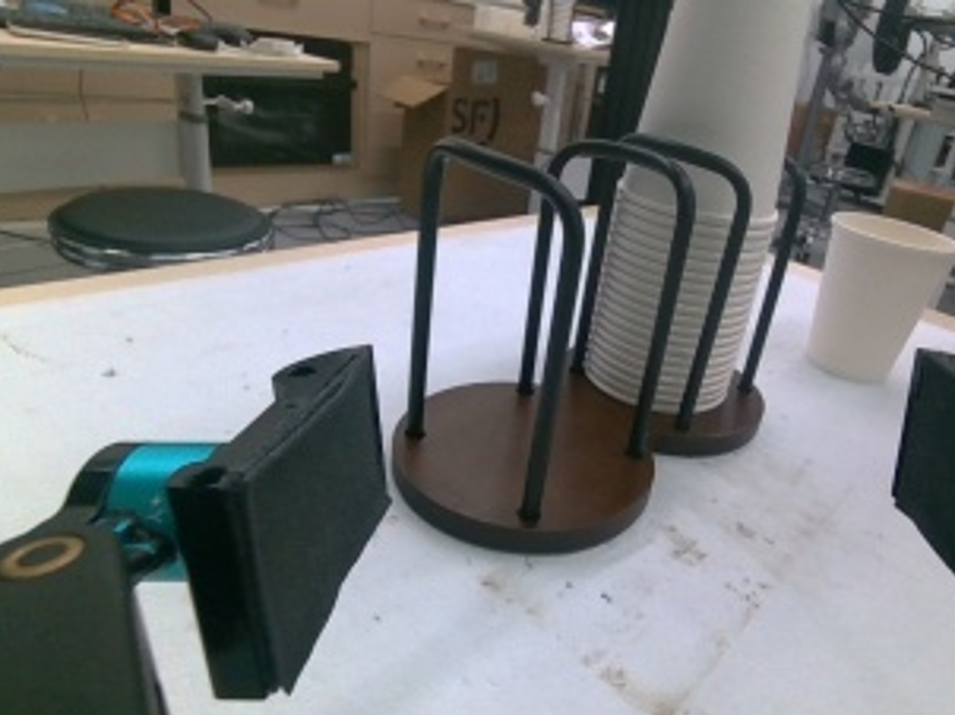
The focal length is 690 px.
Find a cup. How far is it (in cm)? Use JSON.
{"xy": [887, 257], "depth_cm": 39.7}
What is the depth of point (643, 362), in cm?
32.0
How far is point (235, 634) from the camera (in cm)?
6.9
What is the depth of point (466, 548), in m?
0.243
